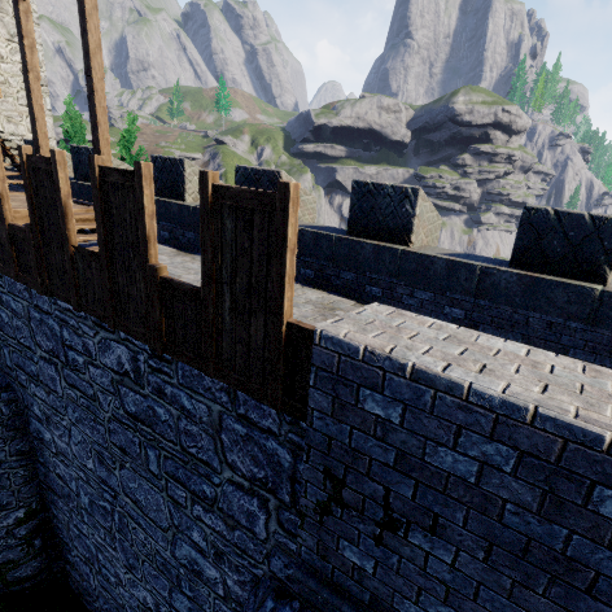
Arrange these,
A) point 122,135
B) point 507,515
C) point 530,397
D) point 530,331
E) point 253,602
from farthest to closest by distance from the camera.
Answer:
point 122,135
point 530,331
point 253,602
point 507,515
point 530,397

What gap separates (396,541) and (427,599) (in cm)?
51

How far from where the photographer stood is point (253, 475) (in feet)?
16.0

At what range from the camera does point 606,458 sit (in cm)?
204

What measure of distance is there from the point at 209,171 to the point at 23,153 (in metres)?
3.92

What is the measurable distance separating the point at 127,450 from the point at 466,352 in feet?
19.4

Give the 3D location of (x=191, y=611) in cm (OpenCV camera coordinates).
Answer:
(-187, 507, 671)

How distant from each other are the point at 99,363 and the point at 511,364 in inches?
240

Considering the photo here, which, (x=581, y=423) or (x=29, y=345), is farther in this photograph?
(x=29, y=345)

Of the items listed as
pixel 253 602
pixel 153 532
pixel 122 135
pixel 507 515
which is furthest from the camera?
pixel 122 135

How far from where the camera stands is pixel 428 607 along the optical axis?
300 centimetres

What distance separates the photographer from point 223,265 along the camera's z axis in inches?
172

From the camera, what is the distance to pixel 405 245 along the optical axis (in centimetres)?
713

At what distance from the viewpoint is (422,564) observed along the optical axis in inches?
117

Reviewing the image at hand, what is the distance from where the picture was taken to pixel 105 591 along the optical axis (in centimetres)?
905

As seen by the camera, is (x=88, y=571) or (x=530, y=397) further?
(x=88, y=571)

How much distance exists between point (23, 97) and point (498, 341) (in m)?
20.8

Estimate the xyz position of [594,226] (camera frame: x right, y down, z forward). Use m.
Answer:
(3.94, -1.08, 5.38)

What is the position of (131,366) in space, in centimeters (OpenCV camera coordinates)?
(-243, 88, 610)

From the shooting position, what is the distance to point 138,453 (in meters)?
6.59

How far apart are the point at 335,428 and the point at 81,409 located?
19.7 feet

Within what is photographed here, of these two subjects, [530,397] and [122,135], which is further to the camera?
[122,135]

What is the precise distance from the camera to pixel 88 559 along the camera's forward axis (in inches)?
363
